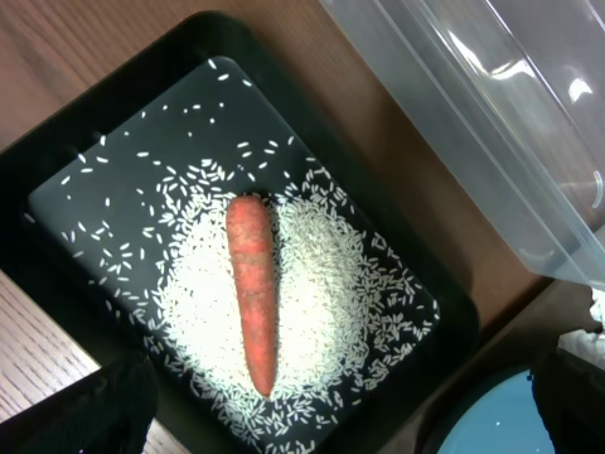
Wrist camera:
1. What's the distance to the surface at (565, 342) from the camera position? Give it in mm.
313 mm
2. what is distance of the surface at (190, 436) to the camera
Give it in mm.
260 mm
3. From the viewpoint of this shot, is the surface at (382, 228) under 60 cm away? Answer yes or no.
yes
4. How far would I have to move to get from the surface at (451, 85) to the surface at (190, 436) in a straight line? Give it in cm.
26.1 cm
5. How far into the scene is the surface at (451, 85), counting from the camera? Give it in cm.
21.9 cm
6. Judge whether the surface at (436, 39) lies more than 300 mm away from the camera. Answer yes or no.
no
